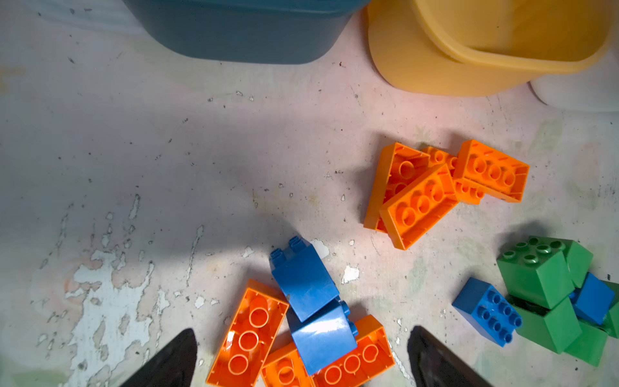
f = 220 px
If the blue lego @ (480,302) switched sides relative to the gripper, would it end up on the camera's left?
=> yes
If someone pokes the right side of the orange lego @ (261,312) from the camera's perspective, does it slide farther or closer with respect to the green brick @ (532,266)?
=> farther
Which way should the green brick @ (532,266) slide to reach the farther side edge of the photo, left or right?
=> left
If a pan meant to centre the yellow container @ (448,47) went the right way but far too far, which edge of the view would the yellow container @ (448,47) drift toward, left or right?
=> left
